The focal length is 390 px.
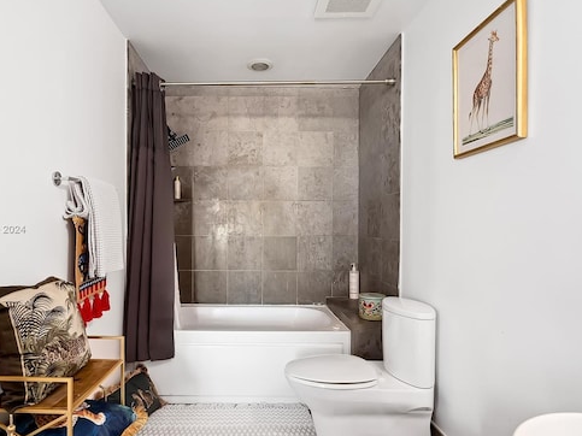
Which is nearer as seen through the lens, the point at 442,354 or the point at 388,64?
the point at 442,354

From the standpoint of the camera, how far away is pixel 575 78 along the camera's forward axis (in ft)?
3.87

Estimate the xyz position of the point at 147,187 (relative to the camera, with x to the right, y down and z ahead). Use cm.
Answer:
(-93, -20, 245)

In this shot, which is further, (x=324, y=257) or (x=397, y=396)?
(x=324, y=257)

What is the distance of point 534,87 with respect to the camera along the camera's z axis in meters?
1.33

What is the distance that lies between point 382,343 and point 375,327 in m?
0.18

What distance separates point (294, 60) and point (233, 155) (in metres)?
0.92

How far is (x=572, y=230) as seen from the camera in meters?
1.18

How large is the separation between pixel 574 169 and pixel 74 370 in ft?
5.49

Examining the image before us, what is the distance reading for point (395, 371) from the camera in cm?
203

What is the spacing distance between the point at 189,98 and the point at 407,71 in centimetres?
179

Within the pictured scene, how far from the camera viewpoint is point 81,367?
133 cm

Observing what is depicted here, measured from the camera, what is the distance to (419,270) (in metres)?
2.17

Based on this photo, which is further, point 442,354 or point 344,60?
point 344,60

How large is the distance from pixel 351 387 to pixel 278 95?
7.85 feet

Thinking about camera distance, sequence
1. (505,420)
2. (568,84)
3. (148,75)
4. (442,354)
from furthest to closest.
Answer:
(148,75)
(442,354)
(505,420)
(568,84)

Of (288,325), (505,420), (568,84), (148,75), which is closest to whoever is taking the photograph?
(568,84)

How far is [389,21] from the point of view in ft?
7.57

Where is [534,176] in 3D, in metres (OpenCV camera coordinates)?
(0.78, -0.13, 1.33)

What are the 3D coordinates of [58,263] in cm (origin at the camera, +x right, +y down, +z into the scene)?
(-100, 19, 158)

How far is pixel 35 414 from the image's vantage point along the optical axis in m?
1.18

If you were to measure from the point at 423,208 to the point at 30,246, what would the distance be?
1.85 m

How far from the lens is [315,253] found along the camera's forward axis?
3346 millimetres
